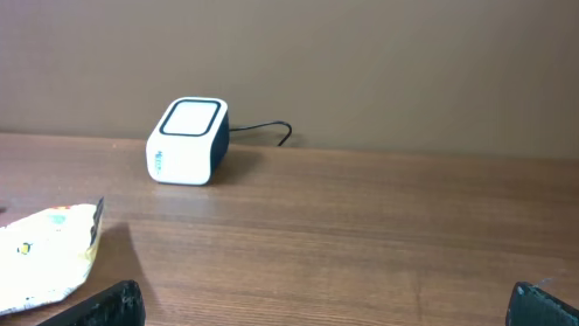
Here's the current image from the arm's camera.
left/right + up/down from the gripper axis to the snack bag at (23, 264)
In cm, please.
Move the gripper 25.0 cm to the left and 13.6 cm down.

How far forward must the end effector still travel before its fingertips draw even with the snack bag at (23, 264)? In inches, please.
Something like 6.8 in.

